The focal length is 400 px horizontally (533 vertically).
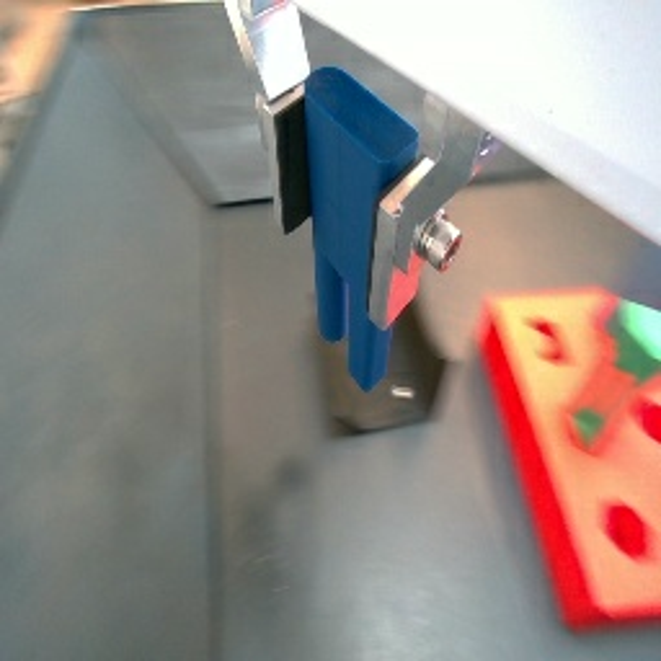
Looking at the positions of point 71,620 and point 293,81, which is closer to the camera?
point 293,81

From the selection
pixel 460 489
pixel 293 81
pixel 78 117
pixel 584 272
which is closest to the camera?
pixel 293 81

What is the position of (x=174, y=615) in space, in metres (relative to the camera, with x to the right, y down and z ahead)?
(-0.108, 0.156, 0.291)

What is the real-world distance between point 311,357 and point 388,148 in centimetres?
34.6

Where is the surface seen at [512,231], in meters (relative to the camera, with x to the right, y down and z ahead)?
(0.264, -0.104, 0.559)

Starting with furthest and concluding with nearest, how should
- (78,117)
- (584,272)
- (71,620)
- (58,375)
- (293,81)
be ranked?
(584,272) > (78,117) > (58,375) > (71,620) > (293,81)

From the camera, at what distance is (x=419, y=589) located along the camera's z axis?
0.334m

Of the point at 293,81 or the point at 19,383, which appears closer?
the point at 293,81

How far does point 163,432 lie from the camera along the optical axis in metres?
0.350

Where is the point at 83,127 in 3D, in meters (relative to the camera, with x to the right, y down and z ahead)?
(-0.266, -0.169, 0.443)

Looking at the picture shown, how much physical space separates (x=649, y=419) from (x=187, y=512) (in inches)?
16.84

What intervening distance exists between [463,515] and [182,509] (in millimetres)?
247

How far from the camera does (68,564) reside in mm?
257

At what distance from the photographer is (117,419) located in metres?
0.324

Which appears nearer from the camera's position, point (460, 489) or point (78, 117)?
point (460, 489)

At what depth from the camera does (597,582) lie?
0.955 ft

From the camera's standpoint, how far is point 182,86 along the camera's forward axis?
0.738 metres

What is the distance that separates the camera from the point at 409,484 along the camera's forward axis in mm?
379

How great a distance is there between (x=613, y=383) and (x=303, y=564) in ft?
0.880

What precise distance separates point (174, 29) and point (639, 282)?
0.904 metres

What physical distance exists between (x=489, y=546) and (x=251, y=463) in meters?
0.222

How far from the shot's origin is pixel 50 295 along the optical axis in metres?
0.328

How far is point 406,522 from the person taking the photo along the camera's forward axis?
0.361 metres
